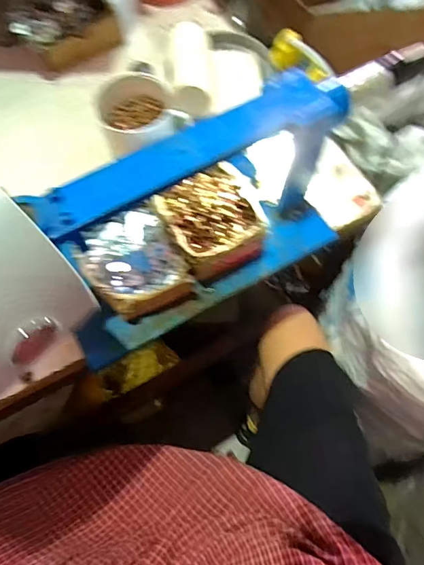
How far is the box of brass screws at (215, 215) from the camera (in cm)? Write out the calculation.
Edges: (190, 176), (239, 266)
Real size ≈ 12.9 cm
Apparent size = sqrt((239 - 190)^2 + (266 - 176)^2) = 102 px
Focal length ≈ 430 px
Depth = focal length * real size / apparent size = 430 * 12.9 / 102 = 54.4 cm
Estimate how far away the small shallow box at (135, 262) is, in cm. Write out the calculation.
Edges: (112, 216), (161, 309)
Real size ≈ 13.1 cm
Apparent size = sqrt((161 - 112)^2 + (309 - 216)^2) = 105 px
Depth = focal length * real size / apparent size = 430 * 13.1 / 105 = 53.6 cm
